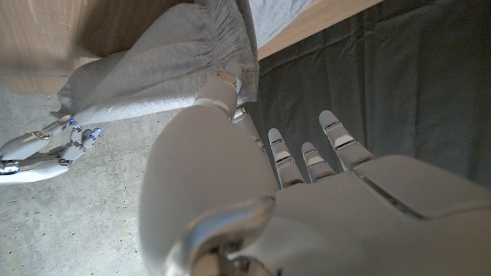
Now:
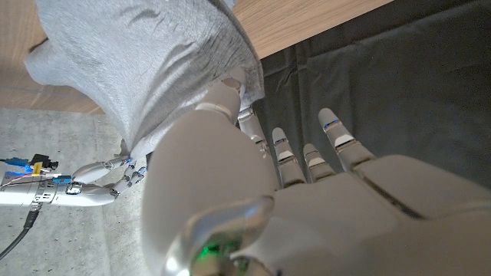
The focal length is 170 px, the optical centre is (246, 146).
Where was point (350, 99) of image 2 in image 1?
[417, 60]
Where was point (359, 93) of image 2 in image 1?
[427, 55]
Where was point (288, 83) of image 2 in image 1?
[353, 50]
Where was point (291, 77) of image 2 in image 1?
[357, 44]
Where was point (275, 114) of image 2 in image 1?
[337, 79]
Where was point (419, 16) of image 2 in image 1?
out of view
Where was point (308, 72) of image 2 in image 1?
[374, 37]
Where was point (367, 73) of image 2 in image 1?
[439, 34]
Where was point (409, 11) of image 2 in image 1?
out of view
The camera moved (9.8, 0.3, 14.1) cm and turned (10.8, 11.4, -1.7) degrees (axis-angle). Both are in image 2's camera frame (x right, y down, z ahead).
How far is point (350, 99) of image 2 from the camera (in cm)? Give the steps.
Same point in image 1: (417, 60)
Lens distortion: small, but non-square pixels can throw off triangulation
Depth ~ 36.4 cm
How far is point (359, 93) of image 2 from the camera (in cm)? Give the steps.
Same point in image 1: (427, 55)
Lens distortion: small, but non-square pixels can throw off triangulation
Depth ~ 35.6 cm
